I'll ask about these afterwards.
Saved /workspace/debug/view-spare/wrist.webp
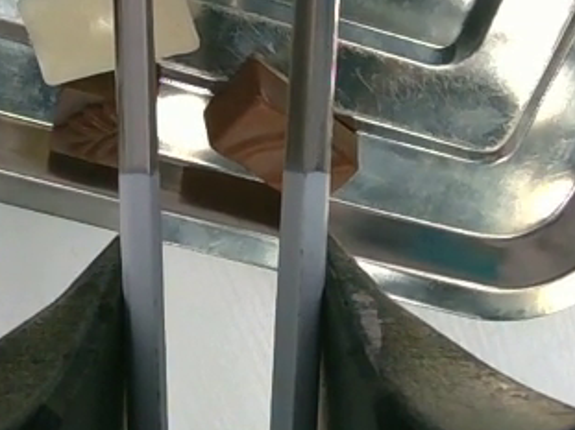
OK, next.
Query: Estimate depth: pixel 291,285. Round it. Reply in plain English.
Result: Roughly 11cm from the viewpoint.
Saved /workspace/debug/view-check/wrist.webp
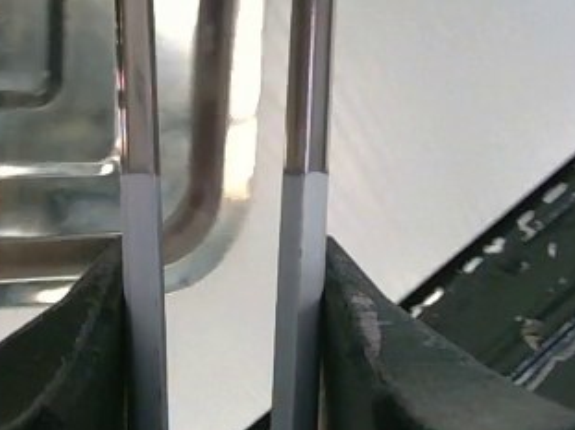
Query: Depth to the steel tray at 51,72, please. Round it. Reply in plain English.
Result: I'd say 25cm.
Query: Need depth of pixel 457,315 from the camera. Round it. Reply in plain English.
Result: Depth: 34cm.
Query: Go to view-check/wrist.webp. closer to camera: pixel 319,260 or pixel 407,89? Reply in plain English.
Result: The nearer one is pixel 319,260.
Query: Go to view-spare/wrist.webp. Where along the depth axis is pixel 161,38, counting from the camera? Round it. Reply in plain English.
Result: 17cm.
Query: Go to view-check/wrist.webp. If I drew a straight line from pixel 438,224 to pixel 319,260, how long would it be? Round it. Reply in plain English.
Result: Around 21cm, point to point.
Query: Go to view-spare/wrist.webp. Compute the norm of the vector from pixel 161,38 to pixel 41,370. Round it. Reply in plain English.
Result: About 10cm, straight-line.
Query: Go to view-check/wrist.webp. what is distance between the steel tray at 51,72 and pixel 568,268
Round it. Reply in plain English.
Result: approx 23cm
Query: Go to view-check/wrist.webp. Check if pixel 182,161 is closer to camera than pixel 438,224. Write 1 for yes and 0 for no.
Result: 1
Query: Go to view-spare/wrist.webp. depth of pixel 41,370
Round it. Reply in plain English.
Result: The camera is 9cm from pixel 41,370.
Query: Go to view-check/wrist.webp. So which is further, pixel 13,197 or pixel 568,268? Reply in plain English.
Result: Looks like pixel 568,268.
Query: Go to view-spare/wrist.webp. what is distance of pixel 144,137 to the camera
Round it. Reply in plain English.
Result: It's roughly 11cm from the lens.
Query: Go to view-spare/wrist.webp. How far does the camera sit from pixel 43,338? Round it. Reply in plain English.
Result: About 9cm.
